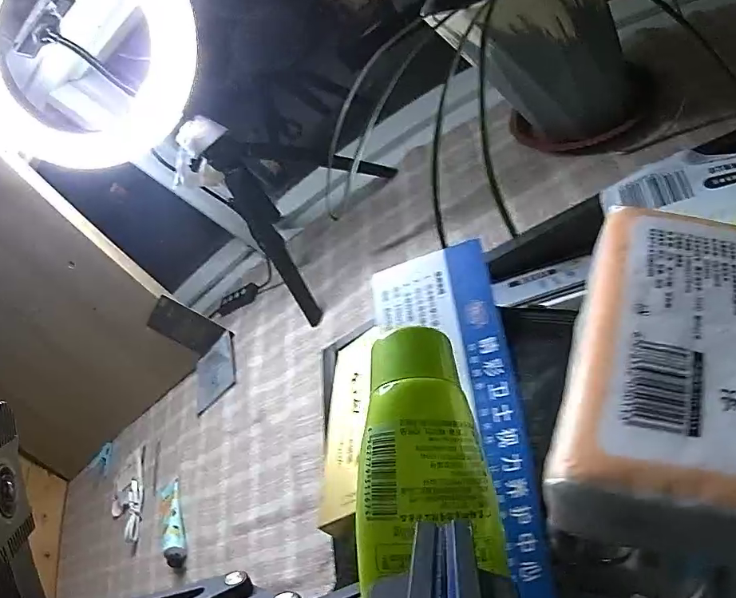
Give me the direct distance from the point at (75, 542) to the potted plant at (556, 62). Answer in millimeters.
Approximately 960 millimeters.
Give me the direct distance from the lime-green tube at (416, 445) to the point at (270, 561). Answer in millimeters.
Approximately 293 millimeters.
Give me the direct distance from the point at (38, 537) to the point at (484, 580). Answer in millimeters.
Approximately 1005 millimeters.
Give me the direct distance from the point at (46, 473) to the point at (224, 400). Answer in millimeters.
Approximately 640 millimeters.
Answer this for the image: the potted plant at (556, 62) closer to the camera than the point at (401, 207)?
Yes.
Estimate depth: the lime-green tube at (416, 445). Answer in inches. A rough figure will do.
Approximately 5 inches.
